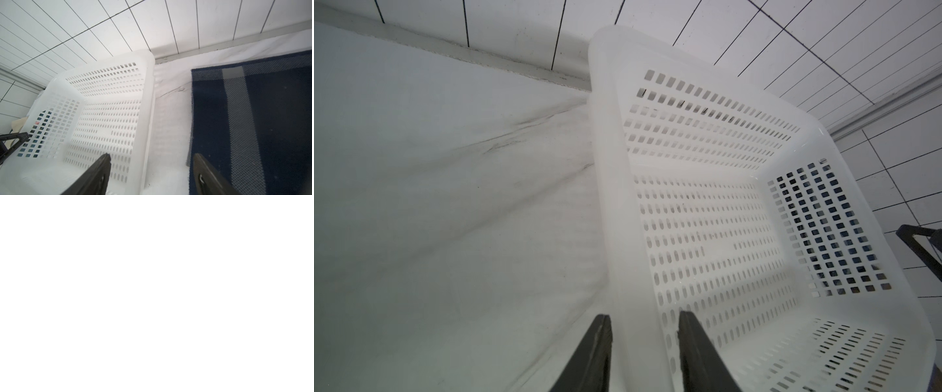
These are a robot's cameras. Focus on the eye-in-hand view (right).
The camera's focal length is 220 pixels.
- the white cloth at (450, 203) sideways correction: 125 mm left.
- fingertips to the white cloth at (450, 203) along approach axis: 70 mm.
